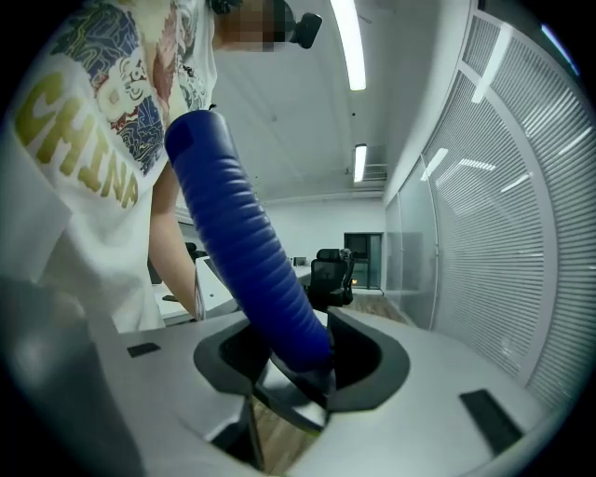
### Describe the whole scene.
A gripper in the foreground is around the lower end of an object, and a person in a printed white shirt stands close by on the left. Behind them is an office-like room with a chair, pale walls, ceiling lights and a paneled glass partition on the right.

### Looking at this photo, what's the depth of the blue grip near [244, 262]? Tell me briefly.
Maybe 0.06m.

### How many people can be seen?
One person

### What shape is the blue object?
A long, ribbed cylinder

